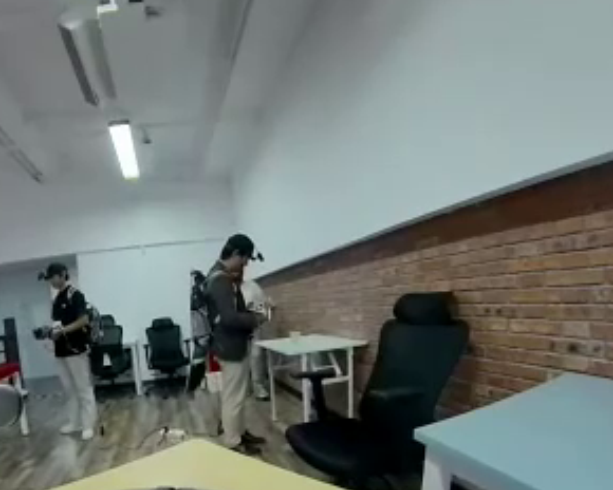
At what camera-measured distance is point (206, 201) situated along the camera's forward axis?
187.05 inches

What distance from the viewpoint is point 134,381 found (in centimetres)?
368.2

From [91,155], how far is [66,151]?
36.0cm

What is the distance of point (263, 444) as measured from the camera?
2075 millimetres

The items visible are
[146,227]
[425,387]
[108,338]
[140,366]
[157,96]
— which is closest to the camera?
[425,387]

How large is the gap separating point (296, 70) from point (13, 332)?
193.84 inches

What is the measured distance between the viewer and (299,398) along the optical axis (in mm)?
3236

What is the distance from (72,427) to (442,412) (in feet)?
9.762

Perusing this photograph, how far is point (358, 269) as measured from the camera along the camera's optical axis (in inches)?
92.89

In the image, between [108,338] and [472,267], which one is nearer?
[472,267]

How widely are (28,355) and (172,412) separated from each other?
10.375 ft

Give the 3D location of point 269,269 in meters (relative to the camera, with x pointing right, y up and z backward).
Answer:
(-0.402, -0.264, -3.637)

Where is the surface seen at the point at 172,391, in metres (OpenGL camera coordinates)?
(-1.627, -1.841, -3.494)

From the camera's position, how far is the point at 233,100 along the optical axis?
3.182 metres

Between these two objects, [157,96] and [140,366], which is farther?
[140,366]

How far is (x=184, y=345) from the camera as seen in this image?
13.317 feet

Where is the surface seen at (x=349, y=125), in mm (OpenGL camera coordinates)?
(285, 735, -2114)

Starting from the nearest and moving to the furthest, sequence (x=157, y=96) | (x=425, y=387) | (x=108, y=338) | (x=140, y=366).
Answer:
(x=425, y=387) < (x=157, y=96) < (x=108, y=338) < (x=140, y=366)

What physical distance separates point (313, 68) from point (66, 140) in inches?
117.85

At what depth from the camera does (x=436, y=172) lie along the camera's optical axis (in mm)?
1546

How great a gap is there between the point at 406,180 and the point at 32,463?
307.6 cm

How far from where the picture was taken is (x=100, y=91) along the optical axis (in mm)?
2022

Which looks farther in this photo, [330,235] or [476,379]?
[330,235]
